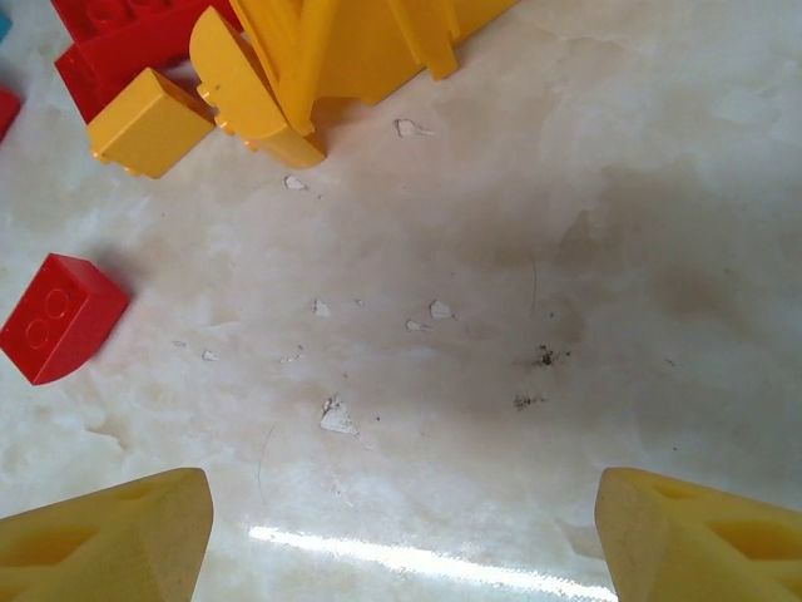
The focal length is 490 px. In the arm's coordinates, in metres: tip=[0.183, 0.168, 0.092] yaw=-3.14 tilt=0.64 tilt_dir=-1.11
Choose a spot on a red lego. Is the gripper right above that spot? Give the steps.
Red lego: pixel (55, 317)
Spot straight below the gripper: (477, 432)
Offset right in the image ≈ -0.174 m
Offset up in the image ≈ 0.043 m
Image right, in the arm's axes = (cos(yaw), sin(yaw)) = (cos(-3.14), sin(-3.14)) = (-1.000, -0.002)
Image up, in the arm's axes = (-sin(yaw), cos(yaw)) = (0.002, -1.000)
Move = offset right × image right + offset up × image up = -0.174 × (-1.000, -0.002) + 0.043 × (0.002, -1.000) = (0.174, -0.043) m
Goal = tip + move = (0.183, 0.168) + (0.174, -0.043) = (0.357, 0.125) m
Length of the move = √(0.174² + (-0.043)²) = 0.179 m
Lined up (within 0.02 m)? 0.179 ≥ 0.02, so no
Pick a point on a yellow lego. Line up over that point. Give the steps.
Yellow lego: pixel (148, 122)
Spot straight below the gripper: (477, 432)
Offset right in the image ≈ -0.124 m
Offset up in the image ≈ 0.120 m
Image right, in the arm's axes = (cos(yaw), sin(yaw)) = (cos(-3.14), sin(-3.14)) = (-1.000, -0.002)
Image up, in the arm's axes = (-sin(yaw), cos(yaw)) = (0.002, -1.000)
Move = offset right × image right + offset up × image up = -0.124 × (-1.000, -0.002) + 0.120 × (0.002, -1.000) = (0.124, -0.120) m
Goal = tip + move = (0.183, 0.168) + (0.124, -0.120) = (0.307, 0.048) m
Length of the move = √(0.124² + (-0.120)²) = 0.173 m
Already lined up (within 0.02 m)? 0.173 ≥ 0.02, so no
